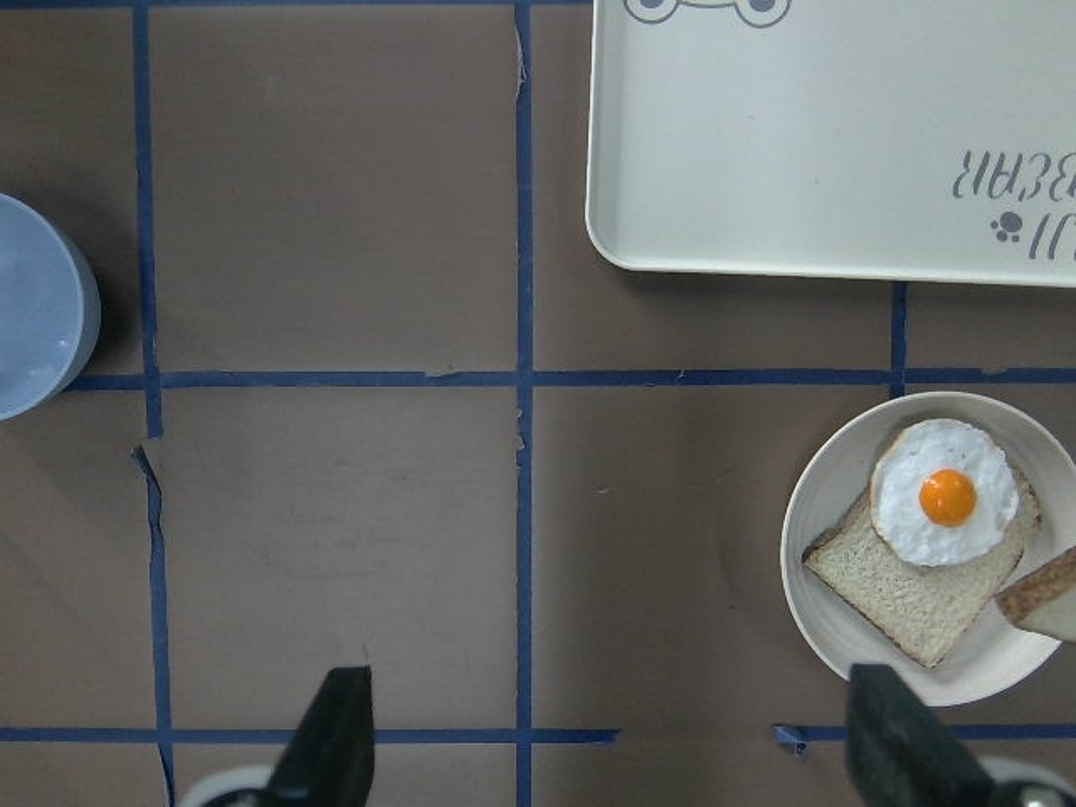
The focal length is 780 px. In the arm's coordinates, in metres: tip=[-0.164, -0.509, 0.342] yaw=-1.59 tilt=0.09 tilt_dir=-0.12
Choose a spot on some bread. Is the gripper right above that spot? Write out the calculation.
Bread: pixel (925, 606)
Going straight down, the gripper lands at: (561, 481)
Gap right in the picture ~ 0.230 m
Gap up in the picture ~ -0.082 m
Picture right, in the arm's axes = (cos(yaw), sin(yaw)) = (cos(-1.59), sin(-1.59)) = (-0.019, -1.000)
Picture up, in the arm's axes = (-sin(yaw), cos(yaw)) = (1.000, -0.019)
Move = gap right * picture right + gap up * picture up = 0.230 * (-0.019, -1.000) + (-0.082) * (1.000, -0.019) = (-0.086, -0.228) m
New position = tip + move = (-0.164, -0.509) + (-0.086, -0.228) = (-0.250, -0.737) m
Length of the move = sqrt((-0.086)**2 + (-0.228)**2) = 0.244 m
Lined up (within 0.02 m)? 0.244 >= 0.02, so no
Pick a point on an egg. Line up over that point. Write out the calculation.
Egg: pixel (944, 483)
Going straight down, the gripper lands at: (561, 481)
Gap right in the picture ~ 0.234 m
Gap up in the picture ~ -0.002 m
Picture right, in the arm's axes = (cos(yaw), sin(yaw)) = (cos(-1.59), sin(-1.59)) = (-0.019, -1.000)
Picture up, in the arm's axes = (-sin(yaw), cos(yaw)) = (1.000, -0.019)
Move = gap right * picture right + gap up * picture up = 0.234 * (-0.019, -1.000) + (-0.002) * (1.000, -0.019) = (-0.006, -0.234) m
New position = tip + move = (-0.164, -0.509) + (-0.006, -0.234) = (-0.170, -0.743) m
Length of the move = sqrt((-0.006)**2 + (-0.234)**2) = 0.234 m
Lined up before moving (within 0.02 m)? 0.234 >= 0.02, so no
